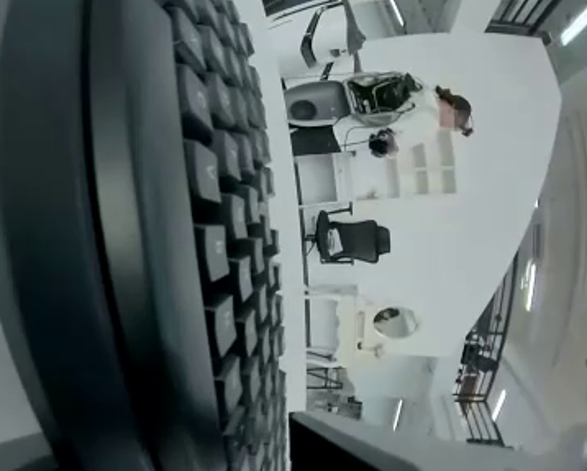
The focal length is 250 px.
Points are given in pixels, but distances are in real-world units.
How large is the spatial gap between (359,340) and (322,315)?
0.585 m

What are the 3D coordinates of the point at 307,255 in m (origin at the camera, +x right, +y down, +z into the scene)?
(0.181, 0.248, 3.265)

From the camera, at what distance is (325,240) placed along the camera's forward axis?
280.9 cm

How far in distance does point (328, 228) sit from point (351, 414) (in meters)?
4.862

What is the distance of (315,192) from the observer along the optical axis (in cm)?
325.9

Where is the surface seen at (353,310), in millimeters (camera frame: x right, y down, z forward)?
(710, 835, 2846)

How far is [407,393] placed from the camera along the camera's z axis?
4.839 m

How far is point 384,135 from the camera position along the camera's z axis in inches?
68.54

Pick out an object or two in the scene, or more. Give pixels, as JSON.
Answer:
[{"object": "keyboard", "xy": [169, 191]}]

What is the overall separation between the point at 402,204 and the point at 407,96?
4.957 ft

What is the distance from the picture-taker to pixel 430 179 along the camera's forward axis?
2.812m

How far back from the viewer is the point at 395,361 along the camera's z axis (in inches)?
191.17

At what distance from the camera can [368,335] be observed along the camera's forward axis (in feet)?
10.220

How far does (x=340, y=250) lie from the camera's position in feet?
9.650

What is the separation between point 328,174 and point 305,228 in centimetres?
71.9
